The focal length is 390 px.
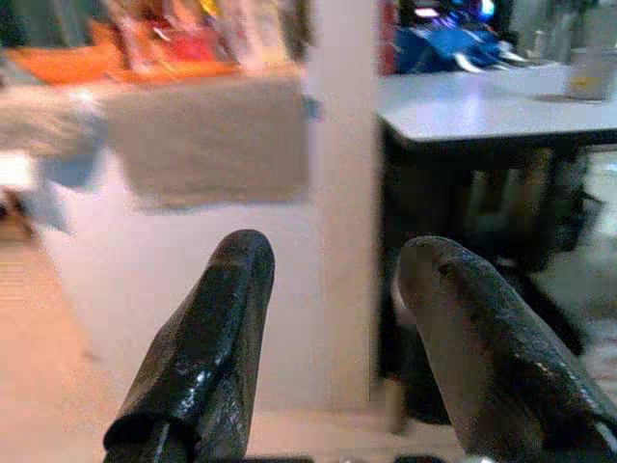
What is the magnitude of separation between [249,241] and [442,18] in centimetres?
142.2

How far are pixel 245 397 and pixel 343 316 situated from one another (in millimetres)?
753

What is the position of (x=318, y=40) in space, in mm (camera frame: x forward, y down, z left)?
(549, -259, -14)

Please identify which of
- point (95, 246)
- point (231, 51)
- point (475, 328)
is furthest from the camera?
point (231, 51)

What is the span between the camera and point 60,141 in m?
0.607

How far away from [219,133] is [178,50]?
36.3cm

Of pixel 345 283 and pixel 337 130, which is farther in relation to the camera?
pixel 345 283

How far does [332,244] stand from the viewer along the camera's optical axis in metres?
0.716

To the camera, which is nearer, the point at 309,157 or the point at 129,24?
the point at 309,157

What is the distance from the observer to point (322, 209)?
682mm

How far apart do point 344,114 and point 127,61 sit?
0.671m

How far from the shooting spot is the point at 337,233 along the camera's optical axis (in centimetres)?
70.4

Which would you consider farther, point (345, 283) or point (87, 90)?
point (345, 283)

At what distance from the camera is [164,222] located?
701 mm

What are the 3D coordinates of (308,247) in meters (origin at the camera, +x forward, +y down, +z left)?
(0.724, 0.041, 0.000)

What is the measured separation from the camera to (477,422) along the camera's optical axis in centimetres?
6.9

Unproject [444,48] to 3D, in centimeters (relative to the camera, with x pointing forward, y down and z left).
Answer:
(115.2, -51.9, -40.0)

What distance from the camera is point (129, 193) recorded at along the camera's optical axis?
0.673 m

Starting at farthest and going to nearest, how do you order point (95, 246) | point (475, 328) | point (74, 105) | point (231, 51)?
point (231, 51), point (95, 246), point (74, 105), point (475, 328)

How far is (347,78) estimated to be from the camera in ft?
1.880

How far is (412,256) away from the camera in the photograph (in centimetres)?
9.9

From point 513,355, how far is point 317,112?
1.873 ft

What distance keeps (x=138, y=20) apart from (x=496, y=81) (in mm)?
850
